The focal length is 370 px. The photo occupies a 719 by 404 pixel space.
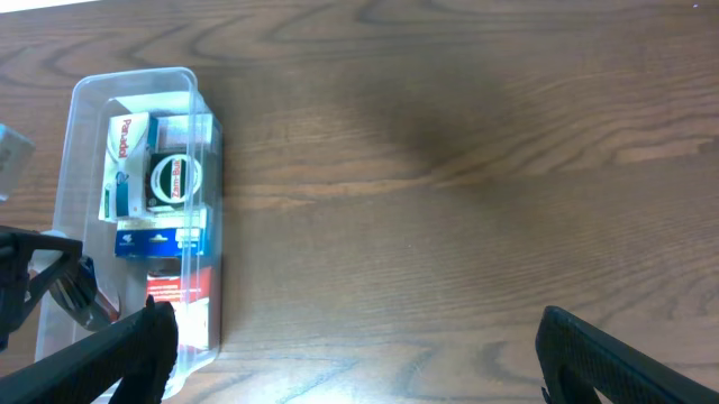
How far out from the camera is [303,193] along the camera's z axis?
1.450 feet

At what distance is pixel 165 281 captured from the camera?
1.242ft

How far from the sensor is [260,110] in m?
0.474

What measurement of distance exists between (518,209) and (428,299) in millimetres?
149

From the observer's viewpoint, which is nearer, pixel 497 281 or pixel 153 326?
pixel 153 326

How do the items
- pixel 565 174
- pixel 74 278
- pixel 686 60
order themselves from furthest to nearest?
1. pixel 686 60
2. pixel 565 174
3. pixel 74 278

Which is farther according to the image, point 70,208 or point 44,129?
point 44,129

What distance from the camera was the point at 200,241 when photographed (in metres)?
0.384

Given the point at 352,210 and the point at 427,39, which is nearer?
the point at 352,210

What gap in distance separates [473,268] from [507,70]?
0.263 meters

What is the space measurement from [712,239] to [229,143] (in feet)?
1.890

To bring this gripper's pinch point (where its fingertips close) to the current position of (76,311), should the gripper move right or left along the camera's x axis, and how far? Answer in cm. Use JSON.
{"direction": "left", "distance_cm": 24.1}

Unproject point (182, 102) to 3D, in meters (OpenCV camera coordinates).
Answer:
(-0.208, -0.117, 0.435)

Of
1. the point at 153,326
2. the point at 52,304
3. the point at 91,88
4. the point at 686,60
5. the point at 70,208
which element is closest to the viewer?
the point at 153,326

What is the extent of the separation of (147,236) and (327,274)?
0.664ft

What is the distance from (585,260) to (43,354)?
539mm

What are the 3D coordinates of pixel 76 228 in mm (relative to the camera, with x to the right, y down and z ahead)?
(-283, 28, 365)

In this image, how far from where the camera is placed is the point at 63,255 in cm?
27.0

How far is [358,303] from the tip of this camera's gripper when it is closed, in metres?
0.321

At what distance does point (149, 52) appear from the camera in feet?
1.655

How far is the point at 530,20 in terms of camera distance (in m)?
0.491

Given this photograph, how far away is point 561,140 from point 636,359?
0.439 meters

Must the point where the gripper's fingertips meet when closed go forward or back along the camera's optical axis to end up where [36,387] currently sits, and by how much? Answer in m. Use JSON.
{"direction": "back", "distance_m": 0.038}

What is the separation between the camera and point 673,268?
15.72 inches

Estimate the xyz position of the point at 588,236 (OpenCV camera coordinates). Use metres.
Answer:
(0.265, 0.041, 0.413)

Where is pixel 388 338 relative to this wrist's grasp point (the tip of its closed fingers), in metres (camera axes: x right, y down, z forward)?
(0.035, 0.115, 0.300)

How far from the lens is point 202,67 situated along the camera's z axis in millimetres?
495
